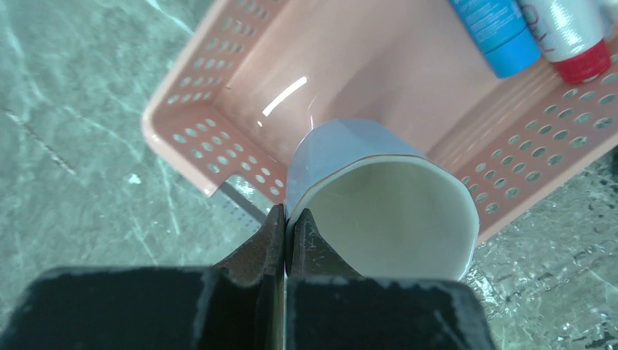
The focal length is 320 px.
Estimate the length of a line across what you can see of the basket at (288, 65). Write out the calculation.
True span ≈ 25.0 cm
Edges: (170, 71), (612, 147)
Span in the image = √((612 − 170)² + (147 − 71)²) = 448 px
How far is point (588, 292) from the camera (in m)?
0.288
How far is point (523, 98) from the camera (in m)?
0.239
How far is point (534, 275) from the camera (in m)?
0.288
